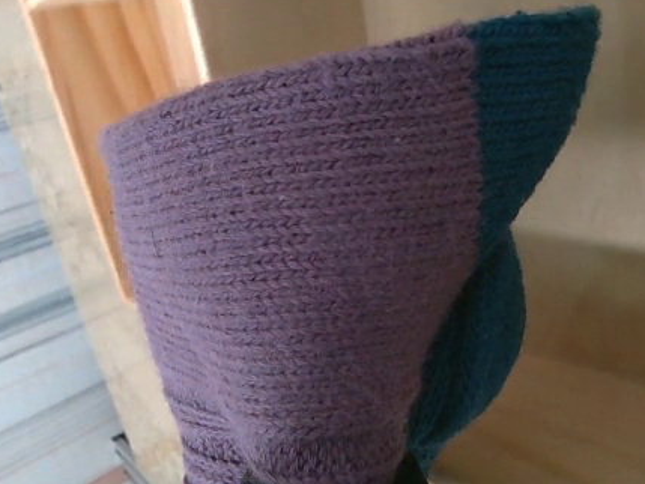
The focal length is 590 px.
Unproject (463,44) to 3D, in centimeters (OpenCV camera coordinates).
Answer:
(1.4, -2.0, 6.1)

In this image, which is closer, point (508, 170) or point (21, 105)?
point (508, 170)

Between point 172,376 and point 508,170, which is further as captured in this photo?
point 172,376

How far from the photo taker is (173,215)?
6.9cm

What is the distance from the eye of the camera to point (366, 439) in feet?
0.227

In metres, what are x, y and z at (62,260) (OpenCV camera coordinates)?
(-0.228, 0.017, 0.517)

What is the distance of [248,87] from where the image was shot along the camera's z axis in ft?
0.202

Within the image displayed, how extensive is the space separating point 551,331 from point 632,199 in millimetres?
39

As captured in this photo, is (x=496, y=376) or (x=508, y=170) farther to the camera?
(x=496, y=376)

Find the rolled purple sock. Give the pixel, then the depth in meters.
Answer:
(296, 283), 0.064 meters

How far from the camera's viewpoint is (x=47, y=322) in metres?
0.590

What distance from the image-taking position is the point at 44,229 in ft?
1.870

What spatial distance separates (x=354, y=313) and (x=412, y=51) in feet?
0.091

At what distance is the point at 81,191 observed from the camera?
395mm

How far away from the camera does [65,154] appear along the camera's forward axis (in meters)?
0.391

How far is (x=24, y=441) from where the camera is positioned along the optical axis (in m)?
0.599
